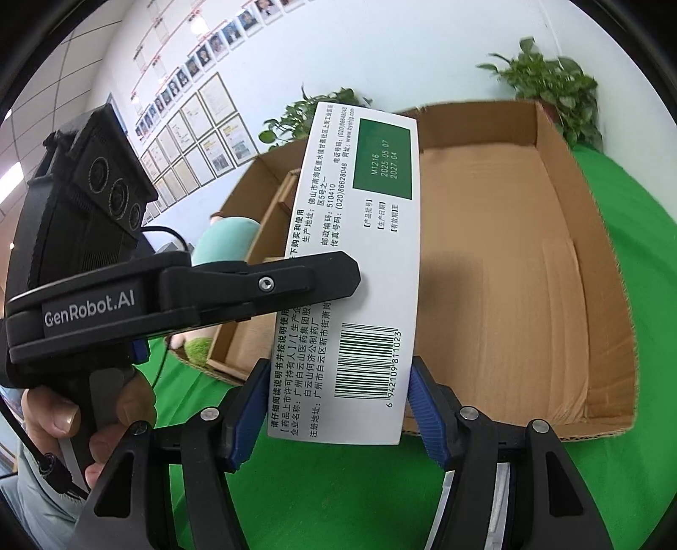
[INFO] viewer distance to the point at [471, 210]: 24.7 centimeters
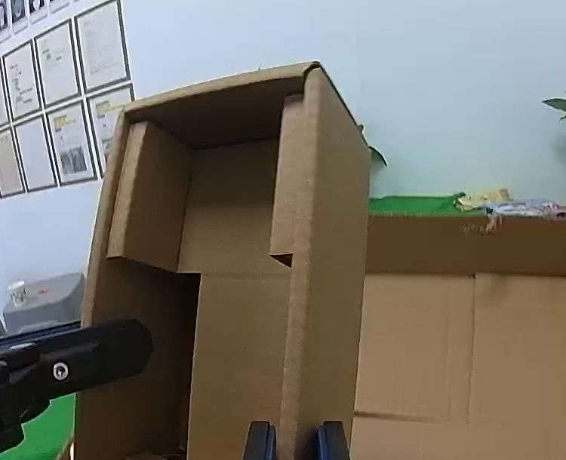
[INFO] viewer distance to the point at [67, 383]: 11.0 centimeters
